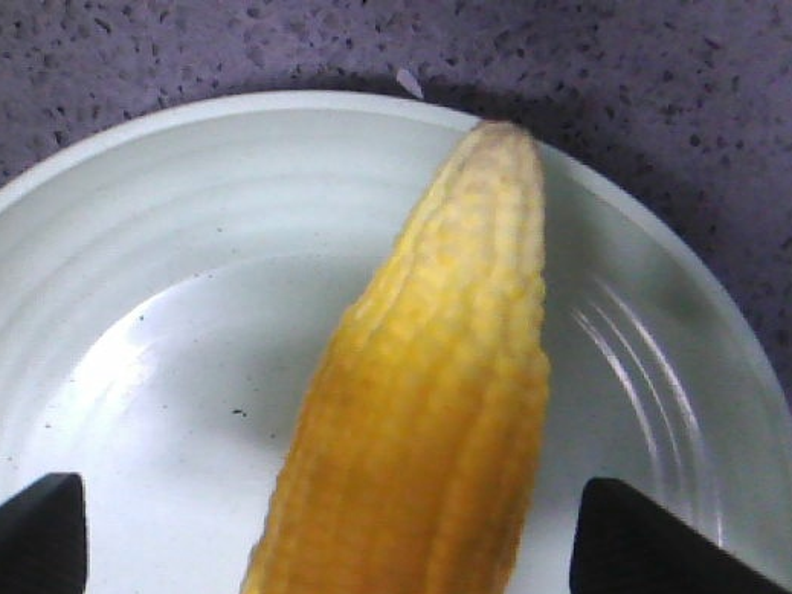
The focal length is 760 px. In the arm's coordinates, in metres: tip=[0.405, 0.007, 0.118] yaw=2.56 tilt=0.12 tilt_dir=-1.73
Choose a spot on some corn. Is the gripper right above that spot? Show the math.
Corn: at (385, 553)
Where the gripper would land: (340, 531)
Error right in the picture ≈ 0.007 m
Error up in the picture ≈ 0.000 m
Picture right, in the arm's axes = (cos(yaw), sin(yaw)) = (cos(2.56), sin(2.56)) = (-0.836, 0.549)
Picture up, in the arm's axes = (-sin(yaw), cos(yaw)) = (-0.549, -0.836)
Move = error right × picture right + error up × picture up = 0.007 × (-0.836, 0.549) + 0.000 × (-0.549, -0.836) = (-0.006, 0.004) m
New position = tip + move = (0.405, 0.007) + (-0.006, 0.004) = (0.399, 0.011) m
Distance to move = √((-0.006)² + 0.004²) = 0.007 m
Lined up (within 0.02 m)? 0.007 < 0.02, so yes
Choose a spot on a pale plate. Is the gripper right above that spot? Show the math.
Pale plate: at (119, 324)
Where the gripper would land: (340, 531)
Error right in the picture ≈ -0.052 m
Error up in the picture ≈ 0.019 m
Picture right, in the arm's axes = (cos(yaw), sin(yaw)) = (cos(2.56), sin(2.56)) = (-0.836, 0.549)
Picture up, in the arm's axes = (-sin(yaw), cos(yaw)) = (-0.549, -0.836)
Move = error right × picture right + error up × picture up = -0.052 × (-0.836, 0.549) + 0.019 × (-0.549, -0.836) = (0.033, -0.044) m
New position = tip + move = (0.405, 0.007) + (0.033, -0.044) = (0.438, -0.037) m
Distance to move = √(0.033² + (-0.044)²) = 0.055 m
Lined up (within 0.02 m)? 0.055 ≥ 0.02, so no
